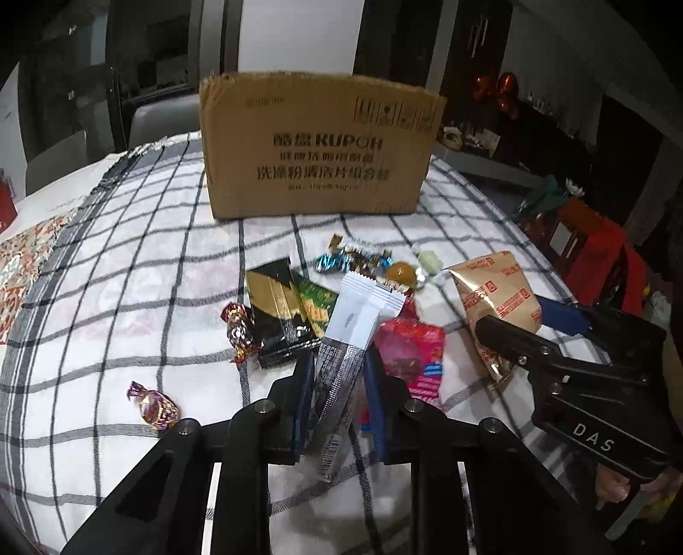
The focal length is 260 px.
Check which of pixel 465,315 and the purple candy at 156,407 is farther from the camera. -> pixel 465,315
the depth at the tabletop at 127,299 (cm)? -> 17.7 cm
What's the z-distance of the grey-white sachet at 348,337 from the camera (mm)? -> 118 mm
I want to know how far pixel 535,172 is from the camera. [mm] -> 2319 mm
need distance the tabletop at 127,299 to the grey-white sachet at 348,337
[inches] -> 7.8 in
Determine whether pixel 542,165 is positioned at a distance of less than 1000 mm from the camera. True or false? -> false
